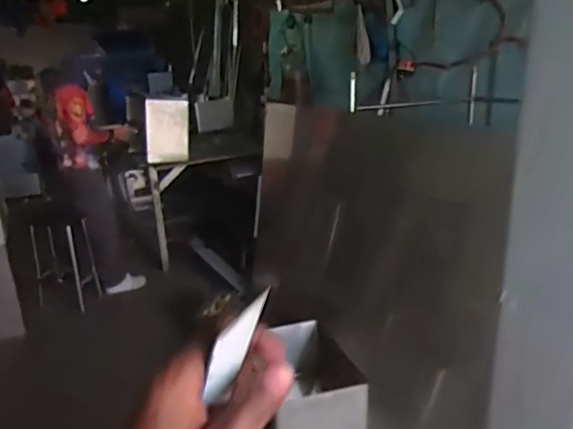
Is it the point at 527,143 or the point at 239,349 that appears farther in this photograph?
the point at 239,349

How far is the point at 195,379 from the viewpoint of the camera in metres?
0.260

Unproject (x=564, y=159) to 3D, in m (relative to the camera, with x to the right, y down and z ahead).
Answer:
(0.098, -0.020, 0.186)

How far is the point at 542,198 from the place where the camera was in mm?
196

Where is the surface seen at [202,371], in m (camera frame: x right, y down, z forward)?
(-0.044, 0.080, 0.262)

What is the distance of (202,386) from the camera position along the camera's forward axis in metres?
0.265

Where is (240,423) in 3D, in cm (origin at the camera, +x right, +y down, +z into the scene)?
(-2.3, 10.3, 25.2)

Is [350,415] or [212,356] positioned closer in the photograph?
[212,356]

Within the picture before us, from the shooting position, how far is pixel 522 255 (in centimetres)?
20.8

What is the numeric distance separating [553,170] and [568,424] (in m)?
0.100

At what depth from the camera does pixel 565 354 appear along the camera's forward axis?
0.201 meters

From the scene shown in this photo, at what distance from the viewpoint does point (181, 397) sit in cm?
25.3

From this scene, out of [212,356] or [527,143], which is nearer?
[527,143]

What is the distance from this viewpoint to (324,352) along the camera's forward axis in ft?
7.432

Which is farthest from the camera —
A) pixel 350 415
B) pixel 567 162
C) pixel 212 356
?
pixel 350 415

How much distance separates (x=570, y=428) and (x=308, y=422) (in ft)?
6.019

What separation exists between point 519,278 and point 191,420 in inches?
6.51

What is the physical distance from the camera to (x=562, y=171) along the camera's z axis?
18.8 centimetres

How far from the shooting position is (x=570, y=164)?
18.5 cm

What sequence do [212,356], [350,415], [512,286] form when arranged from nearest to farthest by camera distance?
[512,286], [212,356], [350,415]

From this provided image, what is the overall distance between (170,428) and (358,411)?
1869 millimetres

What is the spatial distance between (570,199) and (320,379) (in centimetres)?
221.6
